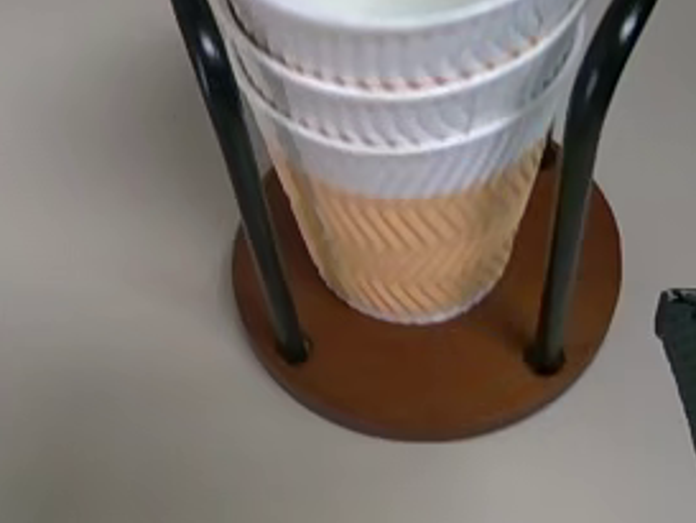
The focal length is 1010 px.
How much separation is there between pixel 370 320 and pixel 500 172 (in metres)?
0.08

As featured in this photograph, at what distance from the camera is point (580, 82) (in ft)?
0.62

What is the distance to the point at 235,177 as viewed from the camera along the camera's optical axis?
8.26 inches

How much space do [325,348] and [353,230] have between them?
2.12 inches

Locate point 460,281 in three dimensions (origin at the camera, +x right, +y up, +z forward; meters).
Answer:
(0.027, -0.005, 0.254)

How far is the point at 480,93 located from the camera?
0.18 m

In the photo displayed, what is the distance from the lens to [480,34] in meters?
0.17

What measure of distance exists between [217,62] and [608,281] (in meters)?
0.14

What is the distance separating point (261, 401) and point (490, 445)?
0.06 m

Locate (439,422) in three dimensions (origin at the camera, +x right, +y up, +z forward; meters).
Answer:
(0.023, -0.041, 0.260)

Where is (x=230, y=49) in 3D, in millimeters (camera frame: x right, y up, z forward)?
(-23, 41, 194)

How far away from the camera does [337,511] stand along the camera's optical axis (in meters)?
0.26

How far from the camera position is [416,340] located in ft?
0.89

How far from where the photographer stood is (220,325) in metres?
0.28

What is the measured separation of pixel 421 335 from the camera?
272 millimetres

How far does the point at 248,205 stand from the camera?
0.22 meters

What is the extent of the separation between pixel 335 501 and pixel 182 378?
0.05 meters
